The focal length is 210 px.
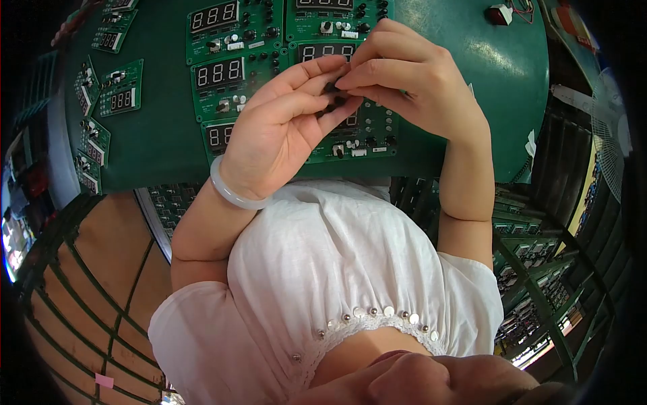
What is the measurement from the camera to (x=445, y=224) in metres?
0.302

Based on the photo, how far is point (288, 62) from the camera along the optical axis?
0.601 ft

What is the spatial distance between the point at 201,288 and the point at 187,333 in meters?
0.055

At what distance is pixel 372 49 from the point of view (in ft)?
0.378

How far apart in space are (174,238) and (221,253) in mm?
78

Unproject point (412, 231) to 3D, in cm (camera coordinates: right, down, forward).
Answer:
(10.7, 2.9, 22.6)

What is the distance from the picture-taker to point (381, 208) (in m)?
0.234

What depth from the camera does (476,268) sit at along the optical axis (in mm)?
202

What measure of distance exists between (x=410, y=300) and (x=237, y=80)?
29.7cm

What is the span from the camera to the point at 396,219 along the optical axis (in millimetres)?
230

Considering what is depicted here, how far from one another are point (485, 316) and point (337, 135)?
0.931 ft

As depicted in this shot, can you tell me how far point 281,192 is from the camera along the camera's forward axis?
0.306 meters

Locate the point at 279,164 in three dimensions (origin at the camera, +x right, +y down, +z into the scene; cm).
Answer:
(-3.6, -3.5, 17.0)

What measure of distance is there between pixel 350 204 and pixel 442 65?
6.74 inches

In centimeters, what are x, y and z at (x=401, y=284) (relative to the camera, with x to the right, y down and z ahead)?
(8.1, 7.9, 18.9)

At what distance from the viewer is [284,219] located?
0.687ft

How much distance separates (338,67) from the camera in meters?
0.150
